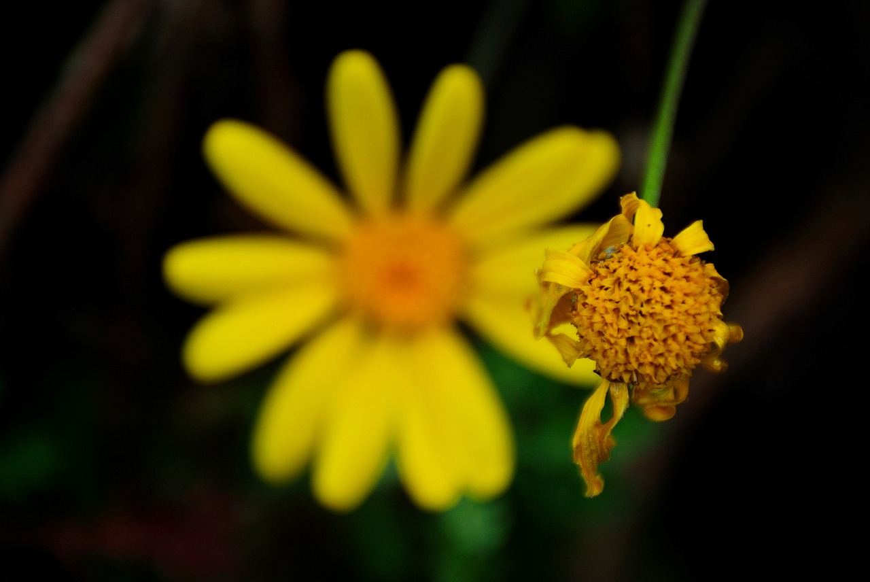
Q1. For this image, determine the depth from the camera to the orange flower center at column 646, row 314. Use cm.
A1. Somewhere near 11.7 centimetres.

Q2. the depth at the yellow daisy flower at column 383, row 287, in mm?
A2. Roughly 159 millimetres from the viewpoint.

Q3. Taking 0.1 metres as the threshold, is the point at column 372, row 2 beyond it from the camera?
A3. yes

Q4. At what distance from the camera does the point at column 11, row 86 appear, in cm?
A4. About 15.5 centimetres.

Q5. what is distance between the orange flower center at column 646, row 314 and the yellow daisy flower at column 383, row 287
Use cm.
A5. They're about 4.9 centimetres apart.

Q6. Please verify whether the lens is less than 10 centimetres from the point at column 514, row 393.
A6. no

